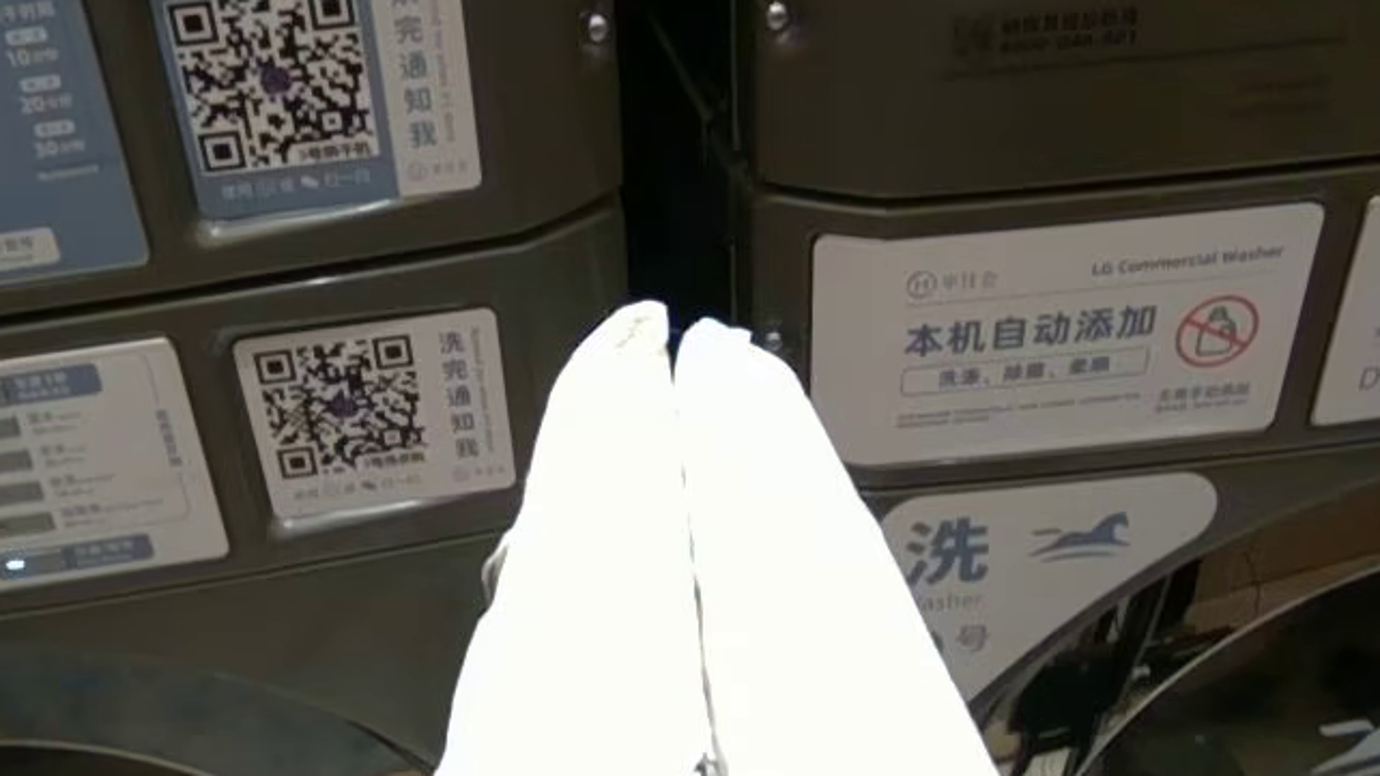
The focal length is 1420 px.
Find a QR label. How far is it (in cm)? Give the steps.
Position in the image: (375, 396)
Endpoints: (257, 433), (503, 396)
Span in the image = √((503 − 257)² + (433 − 396)²) = 249 px
Real span ≈ 9.9 cm
Distance from the camera = focal length × real span / span in the image = 1420 × 9.9 / 249 = 56.5 cm
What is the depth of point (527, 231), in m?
0.535
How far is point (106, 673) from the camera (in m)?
0.628
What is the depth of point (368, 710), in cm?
65.7
